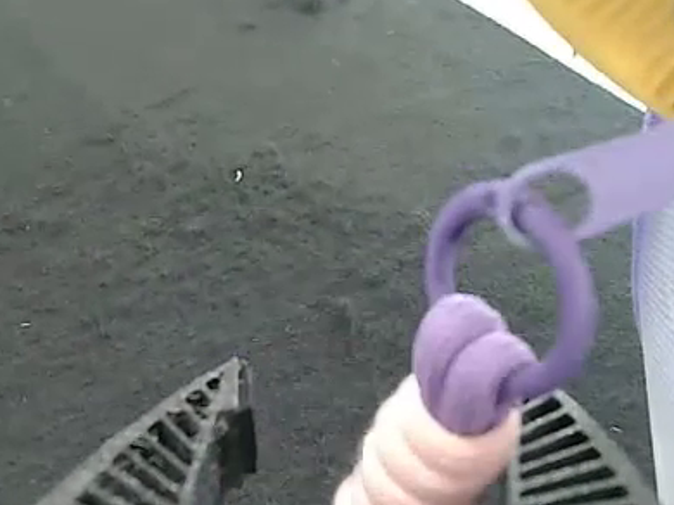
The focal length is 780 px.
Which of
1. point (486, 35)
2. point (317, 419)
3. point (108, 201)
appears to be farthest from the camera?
point (486, 35)

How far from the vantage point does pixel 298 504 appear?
10.62 inches

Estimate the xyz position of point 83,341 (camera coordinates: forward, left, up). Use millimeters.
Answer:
(320, 104, -37)

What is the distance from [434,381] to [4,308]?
0.900 feet

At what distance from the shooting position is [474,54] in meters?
0.580

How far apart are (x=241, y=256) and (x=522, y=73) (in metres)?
0.291

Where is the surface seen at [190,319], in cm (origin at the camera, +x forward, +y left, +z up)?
(33.6, 6.3, -2.9)

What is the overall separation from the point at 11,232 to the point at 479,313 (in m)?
0.319

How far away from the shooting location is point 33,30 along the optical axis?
1.765 ft

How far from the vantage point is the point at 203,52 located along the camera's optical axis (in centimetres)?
53.9

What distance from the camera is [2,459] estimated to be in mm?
273

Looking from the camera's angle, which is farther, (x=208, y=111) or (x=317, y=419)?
(x=208, y=111)

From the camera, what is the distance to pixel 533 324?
0.355 metres

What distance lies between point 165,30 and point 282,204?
0.721 feet

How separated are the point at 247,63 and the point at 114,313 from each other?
0.833ft

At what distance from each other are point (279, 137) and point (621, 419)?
248 millimetres

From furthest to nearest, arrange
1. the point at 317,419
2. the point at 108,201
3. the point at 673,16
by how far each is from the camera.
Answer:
the point at 108,201 → the point at 317,419 → the point at 673,16

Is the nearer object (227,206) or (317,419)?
(317,419)

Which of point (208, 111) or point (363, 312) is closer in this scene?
point (363, 312)

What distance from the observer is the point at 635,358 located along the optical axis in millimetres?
344

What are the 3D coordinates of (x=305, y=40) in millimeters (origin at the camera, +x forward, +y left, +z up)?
(570, 23, 152)

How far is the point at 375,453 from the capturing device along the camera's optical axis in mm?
113

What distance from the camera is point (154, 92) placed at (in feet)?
1.603
